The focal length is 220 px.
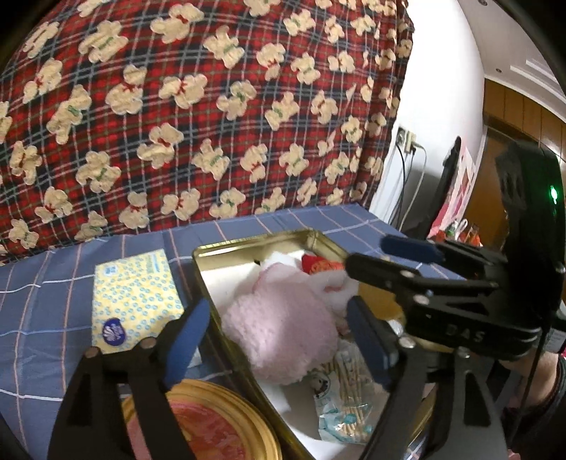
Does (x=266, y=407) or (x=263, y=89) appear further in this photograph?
(x=263, y=89)

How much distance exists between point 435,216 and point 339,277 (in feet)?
2.682

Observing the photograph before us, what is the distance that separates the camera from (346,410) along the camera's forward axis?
0.120 m

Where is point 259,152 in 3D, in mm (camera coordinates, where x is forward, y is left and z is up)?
(400, 34, 176)

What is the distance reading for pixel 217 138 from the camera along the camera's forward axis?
335 mm

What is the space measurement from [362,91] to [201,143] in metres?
0.440

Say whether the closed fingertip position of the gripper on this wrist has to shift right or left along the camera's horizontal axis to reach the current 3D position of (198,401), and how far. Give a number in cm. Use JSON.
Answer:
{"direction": "left", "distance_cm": 4.9}

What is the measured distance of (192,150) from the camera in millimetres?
318

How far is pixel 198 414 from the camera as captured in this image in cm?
9.5

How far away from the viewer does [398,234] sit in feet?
1.637

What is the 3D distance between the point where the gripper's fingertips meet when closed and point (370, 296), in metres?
0.107

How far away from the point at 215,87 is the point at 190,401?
389mm

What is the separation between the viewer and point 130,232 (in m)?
0.333

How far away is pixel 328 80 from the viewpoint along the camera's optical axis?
0.368 metres

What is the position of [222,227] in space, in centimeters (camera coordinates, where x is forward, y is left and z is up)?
(39.6, 10.2, 2.7)

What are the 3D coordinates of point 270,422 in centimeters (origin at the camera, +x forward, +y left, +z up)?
(11.3, 0.5, -12.7)

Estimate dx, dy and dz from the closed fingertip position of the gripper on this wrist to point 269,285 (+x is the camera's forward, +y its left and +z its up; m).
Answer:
(0.034, 0.005, 0.001)

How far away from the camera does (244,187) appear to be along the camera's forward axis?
426 mm

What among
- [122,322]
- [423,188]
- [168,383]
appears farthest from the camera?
[423,188]

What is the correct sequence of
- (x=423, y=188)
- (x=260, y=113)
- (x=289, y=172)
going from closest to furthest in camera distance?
(x=260, y=113)
(x=289, y=172)
(x=423, y=188)

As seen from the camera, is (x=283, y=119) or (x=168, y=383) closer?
(x=168, y=383)

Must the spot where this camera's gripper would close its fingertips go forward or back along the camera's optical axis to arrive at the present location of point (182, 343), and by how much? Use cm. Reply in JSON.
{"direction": "back", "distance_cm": 5.4}

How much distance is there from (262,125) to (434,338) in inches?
16.16

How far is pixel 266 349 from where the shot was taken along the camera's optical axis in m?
0.121

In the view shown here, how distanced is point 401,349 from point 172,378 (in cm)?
8.7

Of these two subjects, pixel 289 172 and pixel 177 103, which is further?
pixel 289 172
